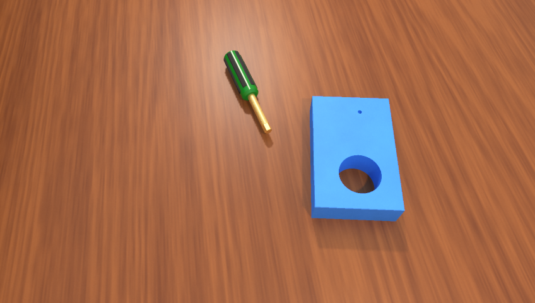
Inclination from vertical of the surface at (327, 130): 90°
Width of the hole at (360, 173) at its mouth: 4.6 cm
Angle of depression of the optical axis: 60°
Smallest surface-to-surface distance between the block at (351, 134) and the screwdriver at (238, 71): 4.7 cm
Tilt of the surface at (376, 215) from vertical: 0°
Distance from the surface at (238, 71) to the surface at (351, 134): 16.8 cm
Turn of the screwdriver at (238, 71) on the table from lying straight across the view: 68°
